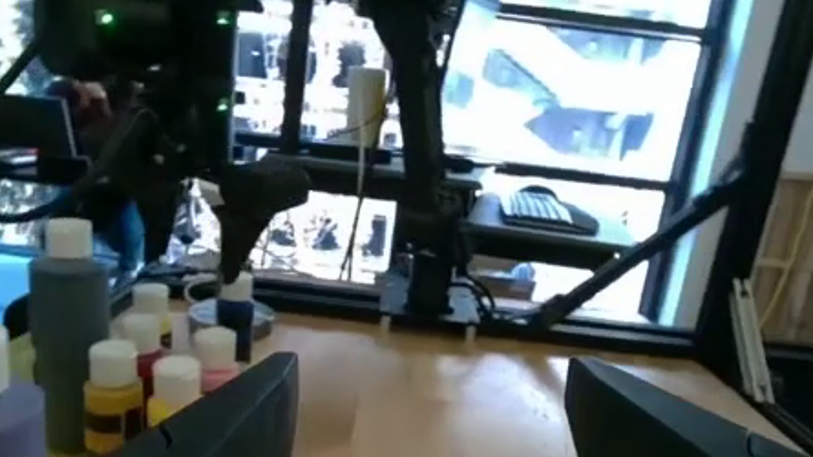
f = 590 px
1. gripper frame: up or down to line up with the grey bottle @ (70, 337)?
Down
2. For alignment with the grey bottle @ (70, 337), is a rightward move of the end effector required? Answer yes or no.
No
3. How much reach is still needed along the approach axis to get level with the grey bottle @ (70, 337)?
Approximately 25.9 cm
